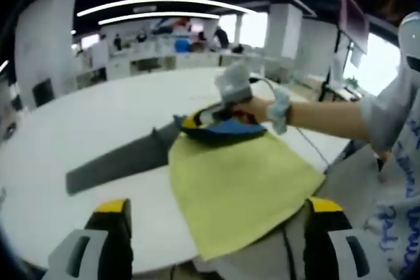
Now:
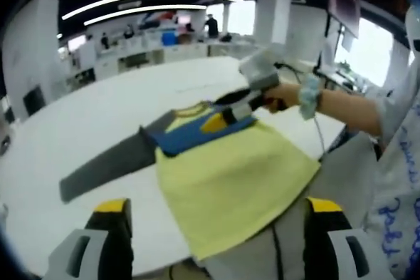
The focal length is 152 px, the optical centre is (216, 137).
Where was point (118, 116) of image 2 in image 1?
[130, 116]
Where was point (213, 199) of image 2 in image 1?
[222, 203]
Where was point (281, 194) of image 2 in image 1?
[287, 201]
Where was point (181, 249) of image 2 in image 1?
[187, 249]
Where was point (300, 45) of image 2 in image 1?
[310, 59]
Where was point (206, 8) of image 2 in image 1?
[219, 18]
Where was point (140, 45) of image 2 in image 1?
[153, 50]
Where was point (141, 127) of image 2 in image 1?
[154, 130]
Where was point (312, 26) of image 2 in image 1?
[322, 41]
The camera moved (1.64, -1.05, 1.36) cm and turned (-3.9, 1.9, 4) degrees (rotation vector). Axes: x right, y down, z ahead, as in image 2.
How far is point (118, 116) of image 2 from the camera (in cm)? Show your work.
Match in image 1: (130, 116)
Lens distortion: too large to triangulate
Depth by eye: about 47.3 cm
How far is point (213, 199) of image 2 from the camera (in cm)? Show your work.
Match in image 1: (222, 203)
Lens distortion: too large to triangulate
Depth by eye: about 27.4 cm
